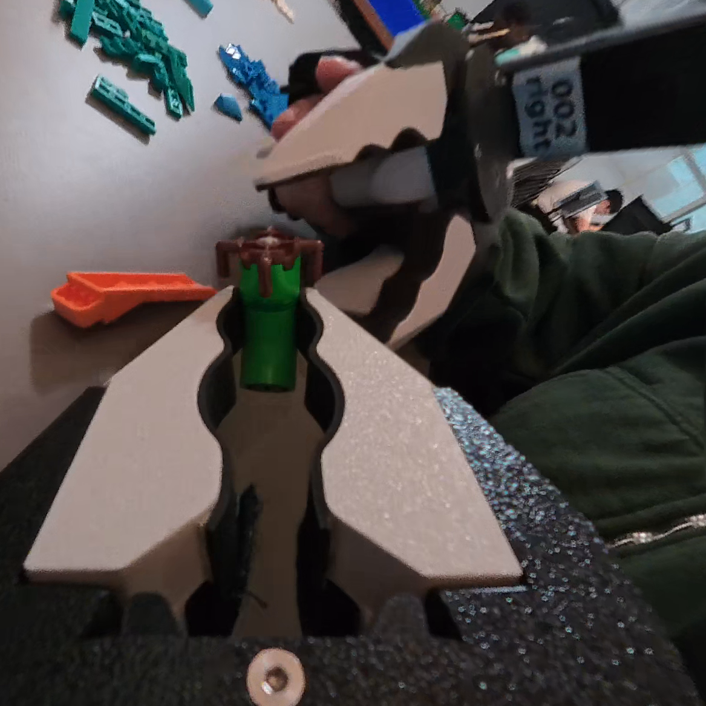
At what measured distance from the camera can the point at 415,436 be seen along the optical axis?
0.288ft

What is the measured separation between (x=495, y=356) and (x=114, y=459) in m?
0.345

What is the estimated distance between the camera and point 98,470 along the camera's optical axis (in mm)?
72

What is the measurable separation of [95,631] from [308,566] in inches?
5.08

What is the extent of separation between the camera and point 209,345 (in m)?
0.102

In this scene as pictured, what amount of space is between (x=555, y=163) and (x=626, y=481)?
4.669m

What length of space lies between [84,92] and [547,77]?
20.0cm

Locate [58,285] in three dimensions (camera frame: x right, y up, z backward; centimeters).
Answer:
(-9.5, 2.1, -14.2)

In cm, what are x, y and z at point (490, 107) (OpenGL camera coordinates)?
(5.6, 10.5, -22.0)

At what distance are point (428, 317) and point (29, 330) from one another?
135 millimetres

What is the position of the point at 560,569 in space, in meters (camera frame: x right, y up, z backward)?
(0.026, -0.028, -0.071)

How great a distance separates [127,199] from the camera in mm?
187

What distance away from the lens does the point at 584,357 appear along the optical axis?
0.365 metres

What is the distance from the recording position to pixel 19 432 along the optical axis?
11.3cm

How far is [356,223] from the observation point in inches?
9.76

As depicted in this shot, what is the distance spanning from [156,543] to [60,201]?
0.146 meters

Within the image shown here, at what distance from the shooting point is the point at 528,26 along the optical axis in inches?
157.31

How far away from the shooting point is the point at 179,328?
0.106 meters
